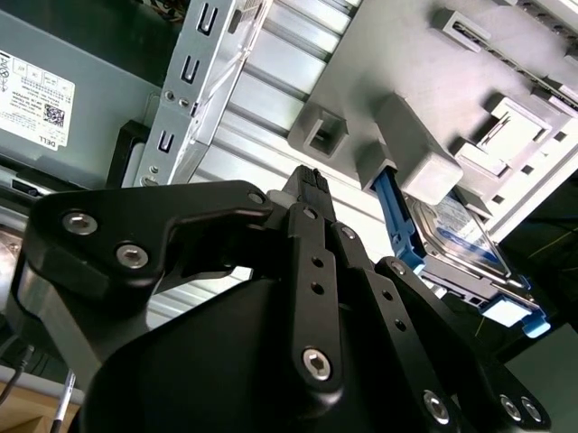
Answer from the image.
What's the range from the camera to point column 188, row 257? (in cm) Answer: 9.8
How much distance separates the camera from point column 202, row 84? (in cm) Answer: 15.9
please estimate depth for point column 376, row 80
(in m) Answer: 0.315
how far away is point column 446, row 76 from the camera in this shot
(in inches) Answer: 12.1
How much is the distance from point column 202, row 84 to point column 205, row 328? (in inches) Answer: 4.8
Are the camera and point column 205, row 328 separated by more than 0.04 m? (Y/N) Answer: Y
